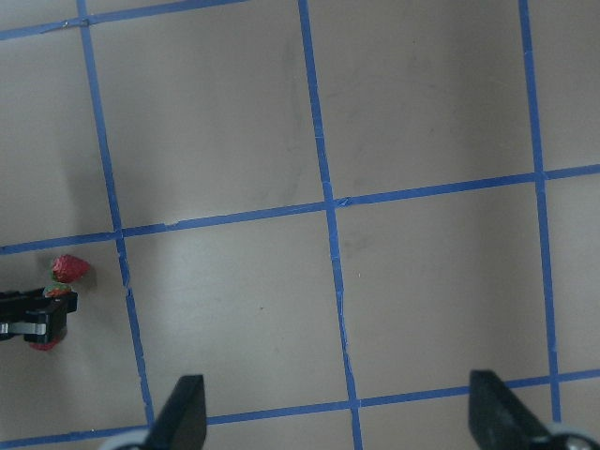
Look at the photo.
<question>At what distance from the camera does the spot at pixel (221, 66) appear, in centimetres?</question>
<answer>It's 47.8 centimetres away.</answer>
<question>Could you tell me how far apart the spot at pixel (7, 342) and the spot at pixel (221, 66) really are, in centimetres?</question>
<answer>I'd say 40.9 centimetres.</answer>
<question>Judging from the image, how far is the spot at pixel (344, 178) from the spot at pixel (259, 261), in centimetres?</question>
<answer>Straight line: 13.5 centimetres.</answer>
